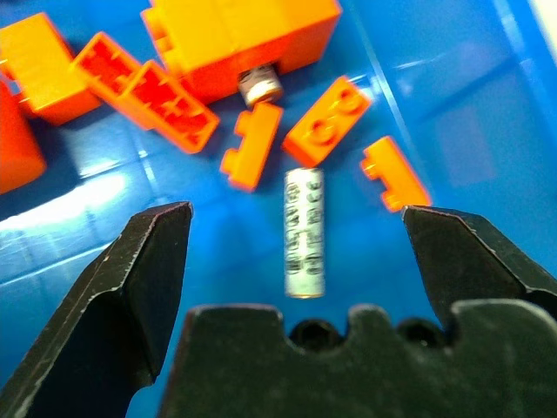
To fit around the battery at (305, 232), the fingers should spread 1.5 cm.
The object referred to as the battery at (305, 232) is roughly 4.8 cm long.
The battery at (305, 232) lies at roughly 12.7 cm from the camera.
